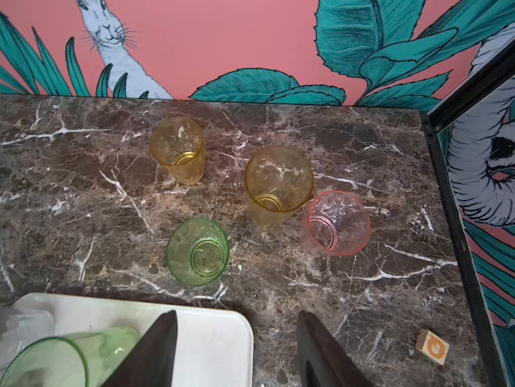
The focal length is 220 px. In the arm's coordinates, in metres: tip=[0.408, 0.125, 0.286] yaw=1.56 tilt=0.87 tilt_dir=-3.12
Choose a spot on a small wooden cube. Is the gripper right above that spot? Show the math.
Small wooden cube: at (432, 345)
Spot straight below the gripper: (240, 305)
Error right in the image ~ 0.272 m
Error up in the image ~ -0.044 m
Image right, in the arm's axes = (cos(yaw), sin(yaw)) = (cos(1.56), sin(1.56)) = (0.011, 1.000)
Image up, in the arm's axes = (-sin(yaw), cos(yaw)) = (-1.000, 0.011)
Move = error right * image right + error up * image up = 0.272 * (0.011, 1.000) + (-0.044) * (-1.000, 0.011) = (0.047, 0.272) m
Goal = tip + move = (0.408, 0.125) + (0.047, 0.272) = (0.455, 0.397) m
Length of the move = sqrt(0.047**2 + 0.272**2) = 0.276 m
Lined up (within 0.02 m)? 0.276 >= 0.02, so no
